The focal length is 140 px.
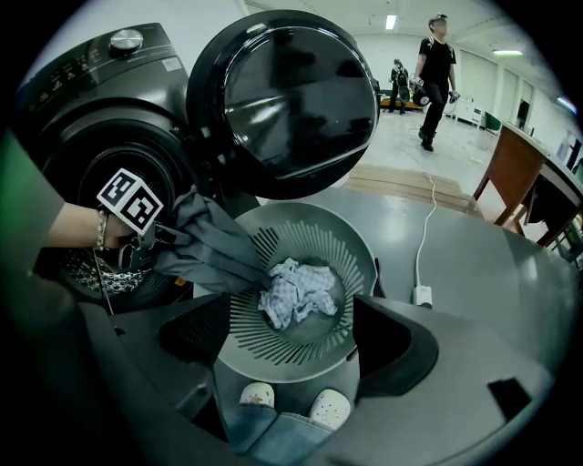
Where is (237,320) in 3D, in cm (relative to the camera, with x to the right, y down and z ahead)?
(-13.4, 22.4, 29.0)

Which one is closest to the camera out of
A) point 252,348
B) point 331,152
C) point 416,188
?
point 252,348

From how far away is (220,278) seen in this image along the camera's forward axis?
0.28 metres

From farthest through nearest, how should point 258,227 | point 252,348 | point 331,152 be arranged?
point 258,227 > point 331,152 > point 252,348

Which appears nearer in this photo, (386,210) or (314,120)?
(314,120)

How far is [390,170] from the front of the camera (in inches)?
35.68

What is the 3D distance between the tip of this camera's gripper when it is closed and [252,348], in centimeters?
23.5

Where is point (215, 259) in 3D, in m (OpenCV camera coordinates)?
(-0.165, 0.064, 0.272)

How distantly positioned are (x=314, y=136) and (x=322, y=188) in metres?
0.18

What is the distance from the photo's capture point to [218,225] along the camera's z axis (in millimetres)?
285

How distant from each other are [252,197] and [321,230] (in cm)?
26.0

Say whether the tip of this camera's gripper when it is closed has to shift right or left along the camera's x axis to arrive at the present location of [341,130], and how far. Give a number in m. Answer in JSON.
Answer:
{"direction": "right", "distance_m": 0.118}

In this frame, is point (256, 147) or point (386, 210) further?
point (386, 210)

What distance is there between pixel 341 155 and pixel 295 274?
375mm

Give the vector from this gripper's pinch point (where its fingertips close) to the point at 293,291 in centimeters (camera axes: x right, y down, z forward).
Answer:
(1.4, 13.4, 29.1)

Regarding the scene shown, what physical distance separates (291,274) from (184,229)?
0.33m

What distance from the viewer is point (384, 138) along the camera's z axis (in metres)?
1.61

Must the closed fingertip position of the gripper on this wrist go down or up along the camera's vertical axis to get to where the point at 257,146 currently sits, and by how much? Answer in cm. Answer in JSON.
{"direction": "up", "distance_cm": 21.0}

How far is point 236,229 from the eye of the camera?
1.016 ft

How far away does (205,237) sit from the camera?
0.861 ft

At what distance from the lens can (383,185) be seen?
0.80m

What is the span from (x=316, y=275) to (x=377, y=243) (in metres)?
0.27

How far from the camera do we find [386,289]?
1.233 ft

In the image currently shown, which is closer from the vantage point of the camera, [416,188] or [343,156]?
[343,156]

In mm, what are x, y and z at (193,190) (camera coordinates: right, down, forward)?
(-224, -91, 269)

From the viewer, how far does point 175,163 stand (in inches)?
9.21

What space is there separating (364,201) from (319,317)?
548 millimetres
